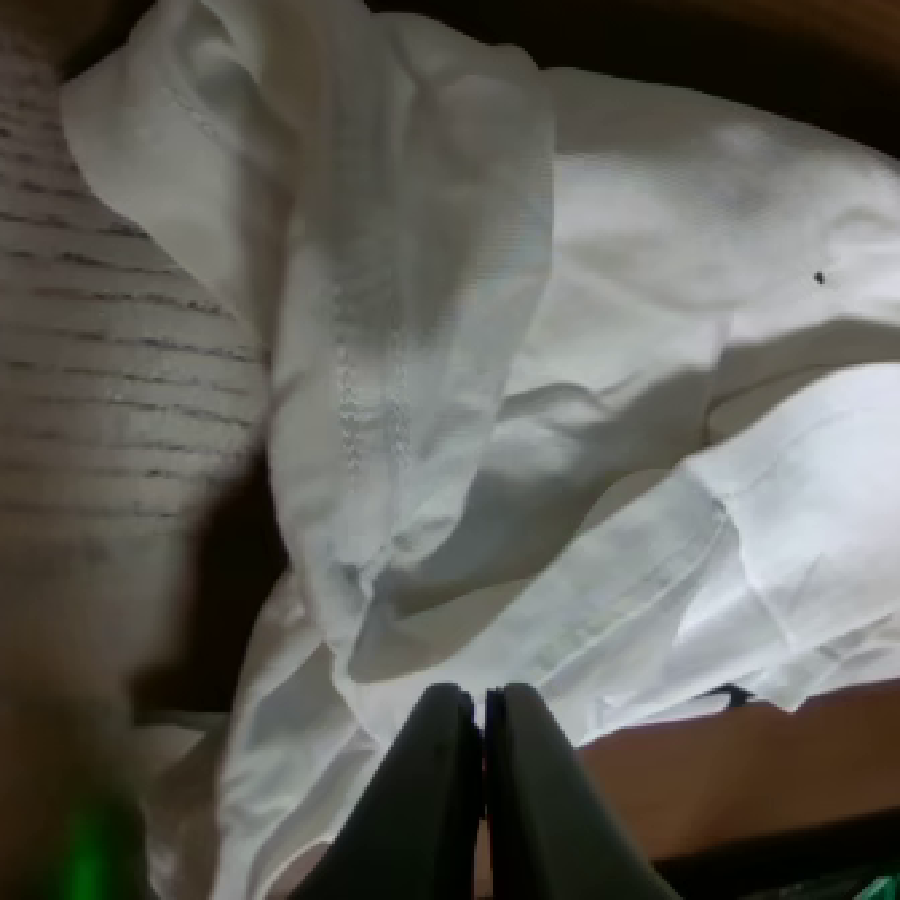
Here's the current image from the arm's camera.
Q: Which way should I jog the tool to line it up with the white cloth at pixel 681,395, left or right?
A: right
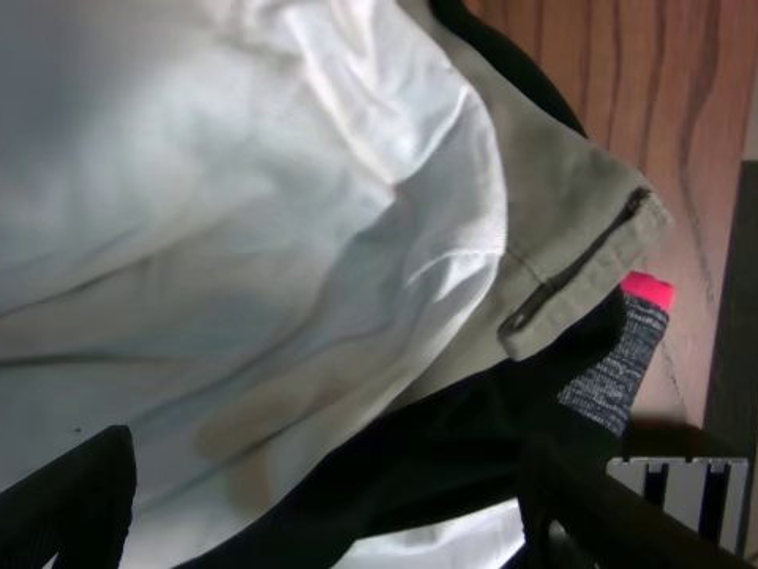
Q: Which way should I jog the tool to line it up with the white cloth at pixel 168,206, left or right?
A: left
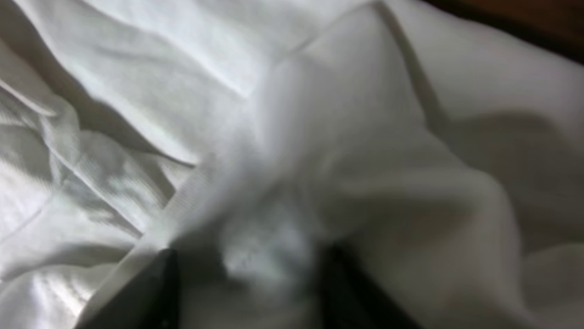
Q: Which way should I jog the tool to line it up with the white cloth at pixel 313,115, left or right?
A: right
